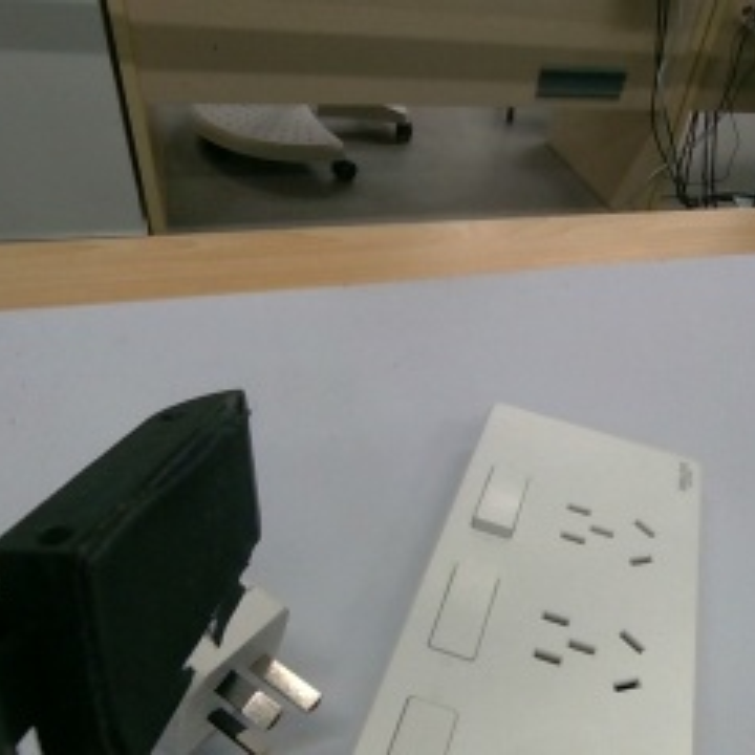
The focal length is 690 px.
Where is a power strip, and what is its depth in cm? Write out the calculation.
Position in the image: (555, 605)
Edges: (423, 580), (696, 585)
Size in pixels = sqrt((696 - 423)^2 + (585 - 580)^2) = 273 px
True size ≈ 8.9 cm
Distance from the camera = focal length * true size / size in pixels = 690 * 8.9 / 273 = 22.5 cm
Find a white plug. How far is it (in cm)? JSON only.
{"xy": [240, 687], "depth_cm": 17.2}
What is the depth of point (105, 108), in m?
1.127
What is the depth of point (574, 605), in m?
0.208
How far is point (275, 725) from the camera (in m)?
0.177
